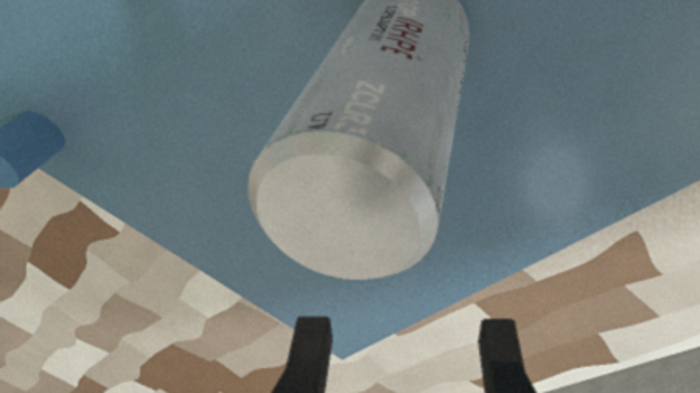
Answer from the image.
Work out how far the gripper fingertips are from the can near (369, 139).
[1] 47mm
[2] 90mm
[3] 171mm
1
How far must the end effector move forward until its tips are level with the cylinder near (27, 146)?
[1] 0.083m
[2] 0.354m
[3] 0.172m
3
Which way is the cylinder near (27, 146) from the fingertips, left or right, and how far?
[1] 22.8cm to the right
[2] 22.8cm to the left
2
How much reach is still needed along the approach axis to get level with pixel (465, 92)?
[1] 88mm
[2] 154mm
2
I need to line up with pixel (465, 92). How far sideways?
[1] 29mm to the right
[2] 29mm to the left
1
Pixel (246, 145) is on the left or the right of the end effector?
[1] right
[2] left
2
